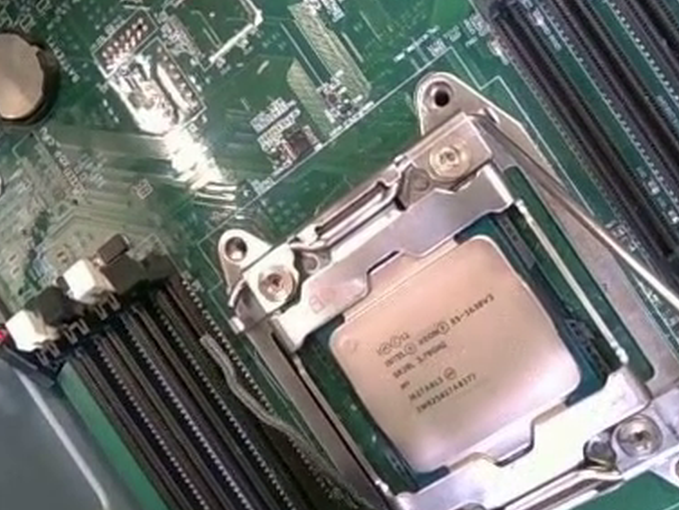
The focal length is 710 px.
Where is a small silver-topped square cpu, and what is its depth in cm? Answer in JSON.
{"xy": [455, 351], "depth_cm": 15.2}
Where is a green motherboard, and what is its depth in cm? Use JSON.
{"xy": [260, 67], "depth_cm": 16.0}
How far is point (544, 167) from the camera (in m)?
0.145
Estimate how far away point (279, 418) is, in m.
0.173
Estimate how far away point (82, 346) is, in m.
0.177
